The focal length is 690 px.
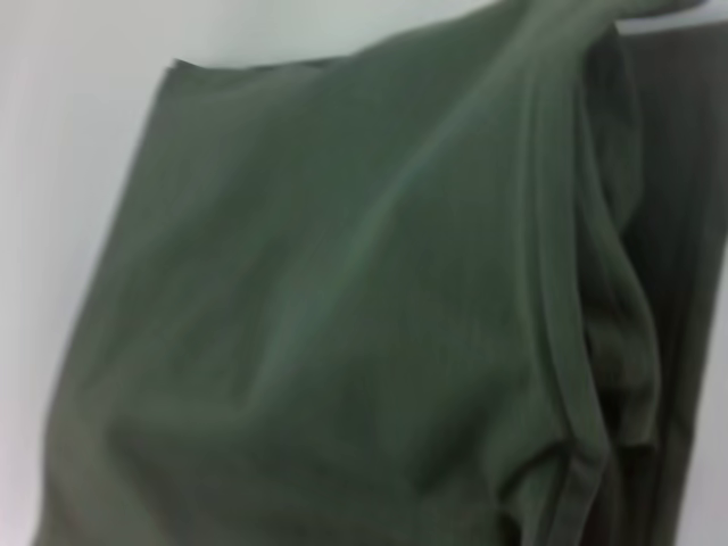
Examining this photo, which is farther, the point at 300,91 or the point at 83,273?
the point at 83,273

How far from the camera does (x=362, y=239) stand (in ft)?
0.942

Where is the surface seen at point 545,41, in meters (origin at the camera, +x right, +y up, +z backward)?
(0.066, 0.088, -0.260)

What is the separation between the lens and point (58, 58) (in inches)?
18.06

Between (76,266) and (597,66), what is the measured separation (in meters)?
0.295

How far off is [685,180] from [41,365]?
0.342 meters

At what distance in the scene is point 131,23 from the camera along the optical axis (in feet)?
1.379

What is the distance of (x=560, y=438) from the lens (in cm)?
22.5

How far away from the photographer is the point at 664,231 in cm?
22.3

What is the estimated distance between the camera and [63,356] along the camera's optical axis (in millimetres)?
381

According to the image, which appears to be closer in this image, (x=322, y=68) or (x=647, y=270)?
(x=647, y=270)

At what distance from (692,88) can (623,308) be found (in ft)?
0.250

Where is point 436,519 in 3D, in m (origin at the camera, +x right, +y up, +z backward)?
(0.024, -0.087, -0.249)

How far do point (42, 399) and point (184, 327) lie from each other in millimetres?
112

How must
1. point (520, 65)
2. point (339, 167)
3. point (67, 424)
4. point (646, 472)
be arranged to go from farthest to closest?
point (67, 424) > point (339, 167) > point (520, 65) > point (646, 472)

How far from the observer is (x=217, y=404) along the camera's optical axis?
0.307 m

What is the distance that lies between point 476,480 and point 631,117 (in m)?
0.136

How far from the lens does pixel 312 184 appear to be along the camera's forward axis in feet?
1.041

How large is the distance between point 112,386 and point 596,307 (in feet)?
0.793

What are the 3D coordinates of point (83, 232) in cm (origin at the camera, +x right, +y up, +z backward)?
(-16.4, 2.5, -39.7)

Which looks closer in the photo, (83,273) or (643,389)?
(643,389)

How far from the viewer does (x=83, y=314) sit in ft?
1.244

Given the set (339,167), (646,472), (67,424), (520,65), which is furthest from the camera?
(67,424)
